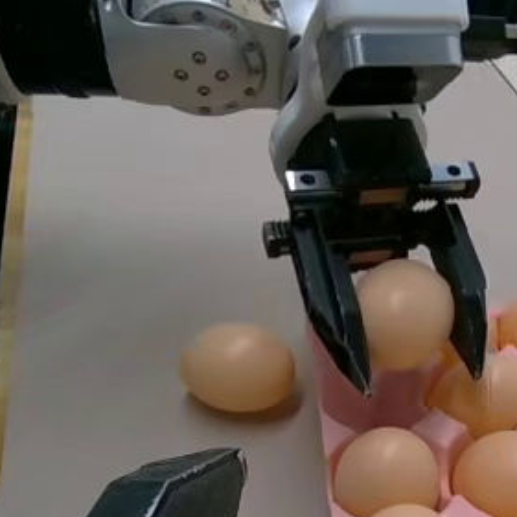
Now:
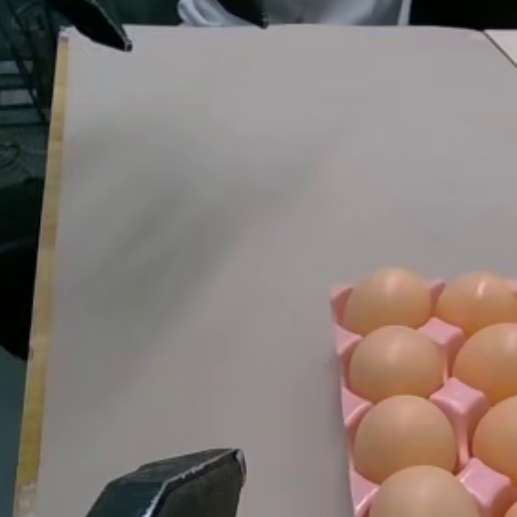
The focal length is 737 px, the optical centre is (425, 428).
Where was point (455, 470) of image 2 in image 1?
[437, 507]
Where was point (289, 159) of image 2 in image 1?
[264, 163]
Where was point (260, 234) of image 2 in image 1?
[234, 242]
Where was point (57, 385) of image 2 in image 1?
[19, 395]
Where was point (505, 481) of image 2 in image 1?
out of view
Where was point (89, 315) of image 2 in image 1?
[53, 320]
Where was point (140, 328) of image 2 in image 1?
[108, 337]
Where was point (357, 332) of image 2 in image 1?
hidden
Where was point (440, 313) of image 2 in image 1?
hidden
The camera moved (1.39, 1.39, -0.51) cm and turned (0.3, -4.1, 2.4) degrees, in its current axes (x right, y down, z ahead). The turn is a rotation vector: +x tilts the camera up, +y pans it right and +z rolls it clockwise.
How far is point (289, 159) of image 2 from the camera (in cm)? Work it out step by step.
In image 1: (264, 163)
Lens distortion: small
Without the rotation = (264, 163) rotated by (-0.3, 4.1, -2.4) degrees = (308, 177)
Disparity in x = 308 - 289 = 19 px
Pixels from centre = 308 - 425 = -117 px
Depth = (focal length * move right - pixels from centre * move ahead) / disparity = (737 * 1.39 - (-117) * (-0.51)) / 19 = (1024.43 - 59.67) / 19 = 964.76 / 19 = 50.8 cm
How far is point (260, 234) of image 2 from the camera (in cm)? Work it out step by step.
In image 1: (234, 242)
Lens distortion: small
Without the rotation = (234, 242) rotated by (-0.3, 4.1, -2.4) degrees = (282, 256)
Disparity in x = 282 - 260 = 22 px
Pixels from centre = 282 - 425 = -143 px
Depth = (focal length * move right - pixels from centre * move ahead) / disparity = (737 * 1.39 - (-143) * (-0.51)) / 22 = (1024.43 - 72.93) / 22 = 951.5 / 22 = 43.2 cm
